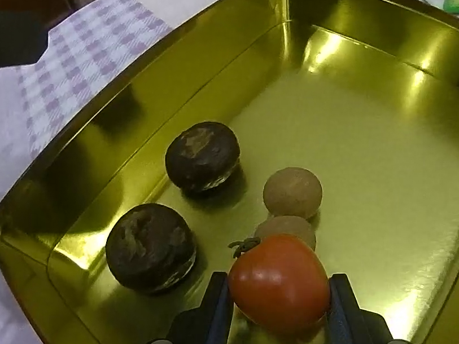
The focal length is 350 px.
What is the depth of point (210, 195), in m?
0.170
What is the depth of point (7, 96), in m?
0.237
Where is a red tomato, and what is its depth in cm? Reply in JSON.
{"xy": [277, 282], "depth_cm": 10.2}
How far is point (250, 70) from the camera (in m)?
0.210
